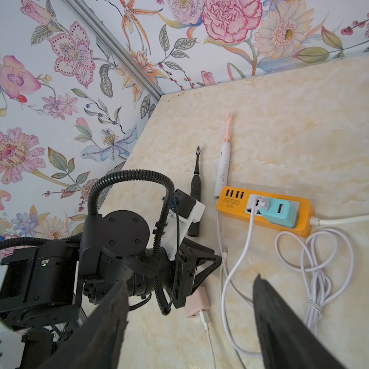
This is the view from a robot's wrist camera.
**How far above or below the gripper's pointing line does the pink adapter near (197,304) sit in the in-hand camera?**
25.0cm down

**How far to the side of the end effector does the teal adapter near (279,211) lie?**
11.9cm to the right

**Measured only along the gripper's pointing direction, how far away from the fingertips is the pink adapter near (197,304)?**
around 16.3cm

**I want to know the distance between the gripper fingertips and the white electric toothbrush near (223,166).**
around 36.9cm

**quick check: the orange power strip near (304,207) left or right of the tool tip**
right

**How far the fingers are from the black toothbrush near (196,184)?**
around 38.1cm

